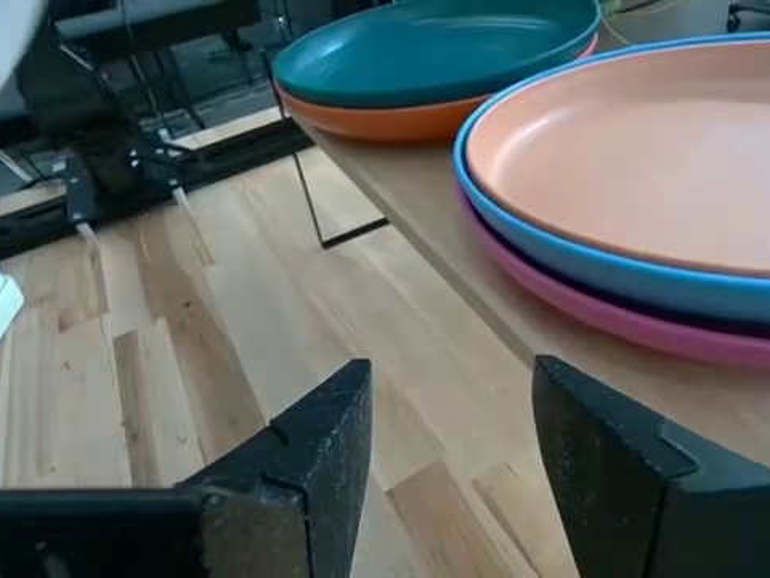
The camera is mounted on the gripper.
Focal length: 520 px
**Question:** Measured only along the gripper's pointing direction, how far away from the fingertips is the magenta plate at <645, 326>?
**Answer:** 0.028 m

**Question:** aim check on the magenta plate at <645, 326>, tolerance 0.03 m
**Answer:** no

